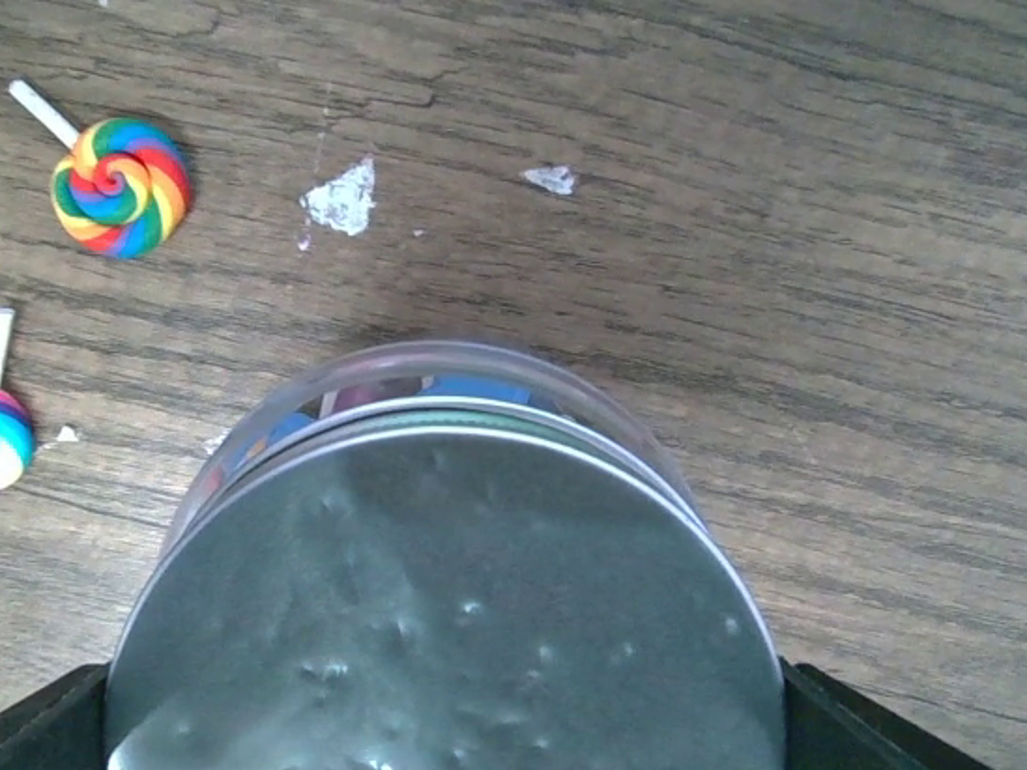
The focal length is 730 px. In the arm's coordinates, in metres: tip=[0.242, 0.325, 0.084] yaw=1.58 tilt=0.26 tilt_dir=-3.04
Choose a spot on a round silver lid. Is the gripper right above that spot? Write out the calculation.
Round silver lid: at (446, 658)
Where the gripper would land: (444, 711)
Gap right in the image: about 0.000 m
Gap up in the image: about 0.014 m
Image right, in the arm's axes = (cos(yaw), sin(yaw)) = (cos(1.58), sin(1.58)) = (-0.009, 1.000)
Image up, in the arm's axes = (-sin(yaw), cos(yaw)) = (-1.000, -0.009)
Move = gap right * image right + gap up * image up = 0.000 * (-0.009, 1.000) + 0.014 * (-1.000, -0.009) = (-0.014, 0.000) m
Target = tip + move = (0.242, 0.325) + (-0.014, 0.000) = (0.228, 0.325) m
Length of the move = sqrt((-0.014)^2 + 0.000^2) = 0.014 m
Lined up (within 0.02 m)? 0.014 < 0.02, so yes
